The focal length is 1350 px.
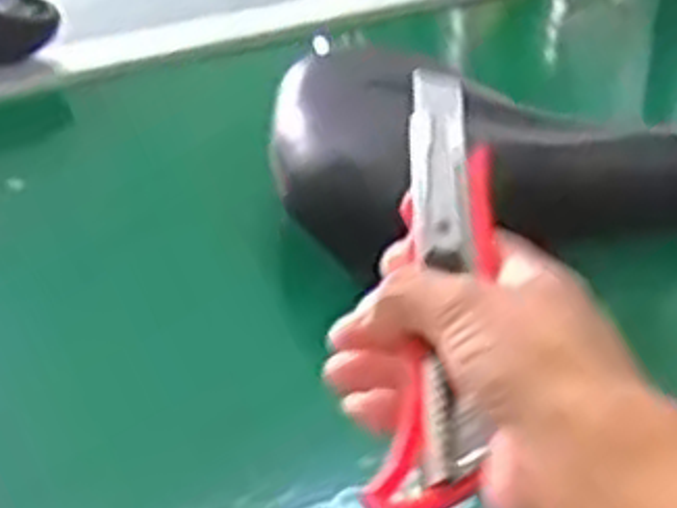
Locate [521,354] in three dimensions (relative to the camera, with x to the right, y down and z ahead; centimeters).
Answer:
(5.1, 2.8, 37.3)

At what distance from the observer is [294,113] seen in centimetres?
72.5

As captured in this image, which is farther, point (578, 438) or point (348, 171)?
point (348, 171)

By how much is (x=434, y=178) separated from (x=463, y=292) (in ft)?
0.260

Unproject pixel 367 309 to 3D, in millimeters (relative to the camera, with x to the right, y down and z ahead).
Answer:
(9, 18, 435)

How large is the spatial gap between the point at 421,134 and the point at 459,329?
10.9 centimetres

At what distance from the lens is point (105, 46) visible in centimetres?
97.5

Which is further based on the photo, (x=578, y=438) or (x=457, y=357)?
(x=457, y=357)

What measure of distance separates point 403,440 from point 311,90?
0.353m

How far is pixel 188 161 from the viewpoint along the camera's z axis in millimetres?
890

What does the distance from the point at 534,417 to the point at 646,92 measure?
921 mm

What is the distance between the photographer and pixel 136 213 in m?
0.857

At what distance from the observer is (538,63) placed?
1.273 metres

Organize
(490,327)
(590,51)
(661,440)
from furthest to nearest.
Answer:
(590,51) > (490,327) > (661,440)

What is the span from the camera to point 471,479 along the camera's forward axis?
40.9cm

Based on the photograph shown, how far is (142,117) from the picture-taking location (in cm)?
92.4

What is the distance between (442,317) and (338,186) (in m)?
0.286

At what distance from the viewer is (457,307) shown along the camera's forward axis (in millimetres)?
398

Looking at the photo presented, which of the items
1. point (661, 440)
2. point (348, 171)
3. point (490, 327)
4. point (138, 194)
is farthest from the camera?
point (138, 194)

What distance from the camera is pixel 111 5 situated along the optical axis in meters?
1.048

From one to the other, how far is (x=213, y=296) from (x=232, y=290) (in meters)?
0.011

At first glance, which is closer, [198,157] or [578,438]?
[578,438]

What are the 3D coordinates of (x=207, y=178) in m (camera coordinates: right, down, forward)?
(-0.084, -0.049, 0.874)
